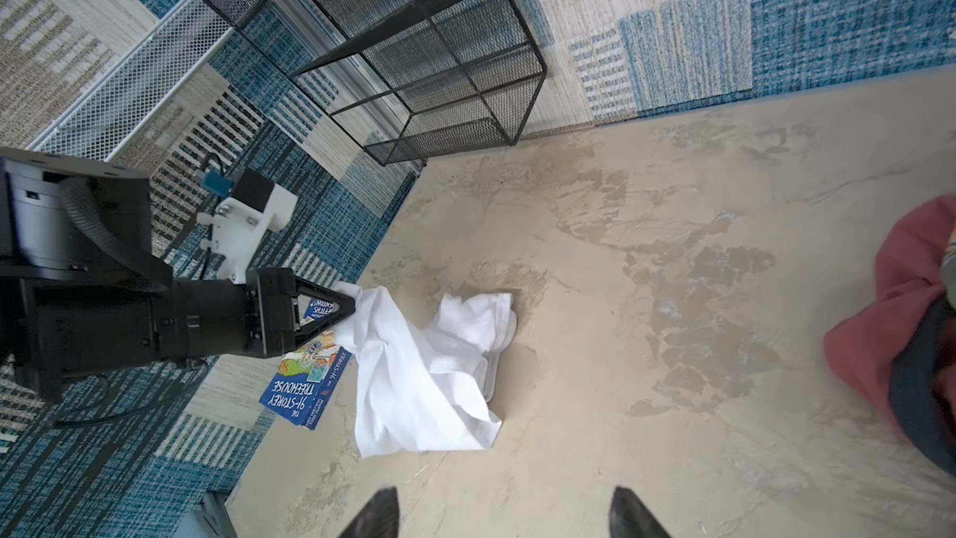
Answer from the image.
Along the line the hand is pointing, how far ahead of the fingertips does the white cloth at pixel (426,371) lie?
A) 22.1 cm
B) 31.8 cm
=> A
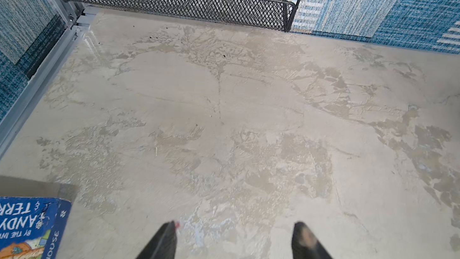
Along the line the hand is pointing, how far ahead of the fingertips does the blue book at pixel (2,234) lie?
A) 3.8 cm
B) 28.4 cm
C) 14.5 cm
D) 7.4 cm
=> D
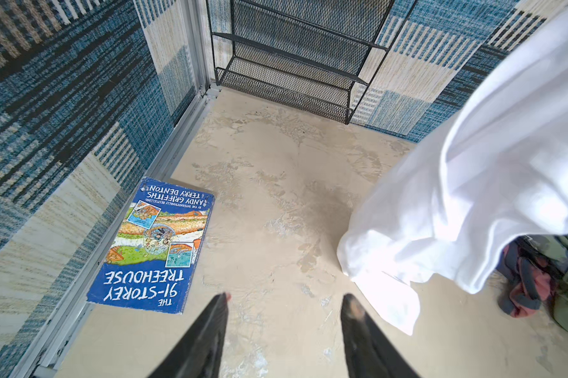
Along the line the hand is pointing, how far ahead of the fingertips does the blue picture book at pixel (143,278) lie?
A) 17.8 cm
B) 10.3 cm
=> A
